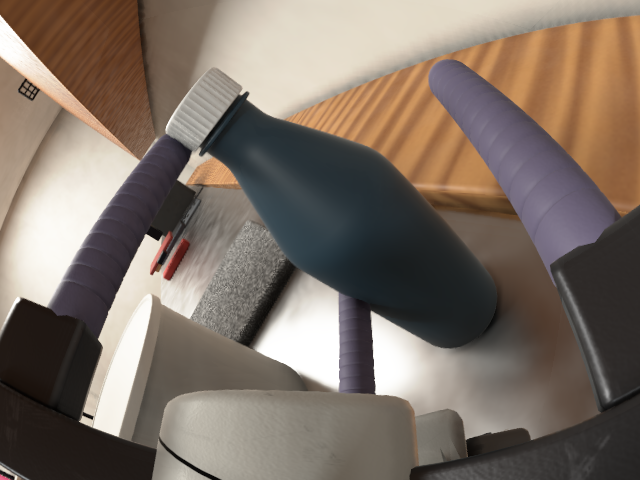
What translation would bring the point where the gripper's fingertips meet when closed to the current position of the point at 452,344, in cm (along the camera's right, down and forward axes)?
(8.9, 10.3, 5.4)

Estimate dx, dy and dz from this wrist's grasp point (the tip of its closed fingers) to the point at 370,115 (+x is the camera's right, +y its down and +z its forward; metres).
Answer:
(0.079, -0.166, 0.328)

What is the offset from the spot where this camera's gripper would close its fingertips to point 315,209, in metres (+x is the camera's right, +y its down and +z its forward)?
(-0.003, 0.020, -0.017)

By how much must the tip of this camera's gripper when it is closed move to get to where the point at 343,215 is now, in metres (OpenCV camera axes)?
(0.008, 0.022, -0.017)

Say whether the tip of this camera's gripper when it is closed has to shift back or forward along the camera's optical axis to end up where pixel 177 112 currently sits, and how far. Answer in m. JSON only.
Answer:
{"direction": "back", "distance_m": 0.038}

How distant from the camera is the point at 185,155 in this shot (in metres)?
0.12

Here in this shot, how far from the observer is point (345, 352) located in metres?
0.14

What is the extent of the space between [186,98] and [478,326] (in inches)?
8.04

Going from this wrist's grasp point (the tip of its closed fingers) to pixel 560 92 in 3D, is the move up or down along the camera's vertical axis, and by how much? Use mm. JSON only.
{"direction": "up", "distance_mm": 100}

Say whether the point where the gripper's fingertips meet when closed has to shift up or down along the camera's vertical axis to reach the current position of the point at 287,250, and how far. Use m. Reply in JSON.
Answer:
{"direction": "down", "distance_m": 0.037}

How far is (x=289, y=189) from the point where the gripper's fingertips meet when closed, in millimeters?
26

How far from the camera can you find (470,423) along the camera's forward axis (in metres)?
0.16

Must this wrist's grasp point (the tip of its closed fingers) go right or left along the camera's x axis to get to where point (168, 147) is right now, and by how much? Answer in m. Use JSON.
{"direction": "left", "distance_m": 0.061}

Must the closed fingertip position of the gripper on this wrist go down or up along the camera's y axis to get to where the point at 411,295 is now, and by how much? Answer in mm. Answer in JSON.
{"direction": "down", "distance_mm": 59}

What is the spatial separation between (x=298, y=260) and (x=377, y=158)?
57 millimetres

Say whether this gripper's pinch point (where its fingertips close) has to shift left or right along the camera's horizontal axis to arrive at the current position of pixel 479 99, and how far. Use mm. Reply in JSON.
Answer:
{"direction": "right", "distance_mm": 39}

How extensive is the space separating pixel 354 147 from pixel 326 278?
6.0cm

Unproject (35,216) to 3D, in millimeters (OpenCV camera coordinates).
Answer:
(-3883, -321, 2987)

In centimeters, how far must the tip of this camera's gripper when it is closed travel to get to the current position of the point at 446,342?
14.0

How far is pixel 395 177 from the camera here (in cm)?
13.2
